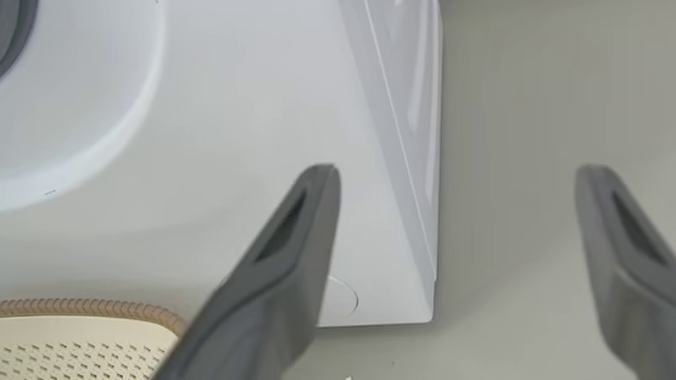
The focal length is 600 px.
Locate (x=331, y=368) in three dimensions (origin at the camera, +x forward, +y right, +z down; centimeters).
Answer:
(57.4, -0.4, 16.3)

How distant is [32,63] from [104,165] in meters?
0.073

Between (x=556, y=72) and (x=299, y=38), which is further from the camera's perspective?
(x=556, y=72)

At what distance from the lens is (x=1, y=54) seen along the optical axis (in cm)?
37.3

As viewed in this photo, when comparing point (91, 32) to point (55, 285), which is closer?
point (91, 32)

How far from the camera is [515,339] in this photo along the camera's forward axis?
21.28 inches

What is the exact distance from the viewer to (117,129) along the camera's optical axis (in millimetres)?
398

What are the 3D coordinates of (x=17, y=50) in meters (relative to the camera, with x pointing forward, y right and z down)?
(0.370, -0.181, -0.081)

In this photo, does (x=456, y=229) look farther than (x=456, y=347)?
Yes

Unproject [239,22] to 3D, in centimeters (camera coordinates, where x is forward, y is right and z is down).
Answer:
(30.6, -4.8, -8.4)

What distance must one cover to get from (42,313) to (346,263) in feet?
0.784

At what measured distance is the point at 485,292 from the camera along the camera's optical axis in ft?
1.896

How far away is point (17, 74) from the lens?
0.387 m

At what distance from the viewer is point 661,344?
7.2 cm

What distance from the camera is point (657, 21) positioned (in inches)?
29.90

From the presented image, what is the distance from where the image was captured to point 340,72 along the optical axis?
0.322 m

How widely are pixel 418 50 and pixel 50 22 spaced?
328mm

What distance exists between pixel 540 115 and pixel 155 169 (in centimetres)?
47.7

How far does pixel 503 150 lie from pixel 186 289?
0.375 m

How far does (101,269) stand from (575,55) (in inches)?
23.88

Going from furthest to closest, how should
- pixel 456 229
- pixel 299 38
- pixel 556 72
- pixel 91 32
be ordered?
pixel 556 72, pixel 456 229, pixel 91 32, pixel 299 38

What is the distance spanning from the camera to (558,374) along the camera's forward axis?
1.671ft

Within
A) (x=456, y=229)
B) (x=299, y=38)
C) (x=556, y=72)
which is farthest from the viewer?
(x=556, y=72)
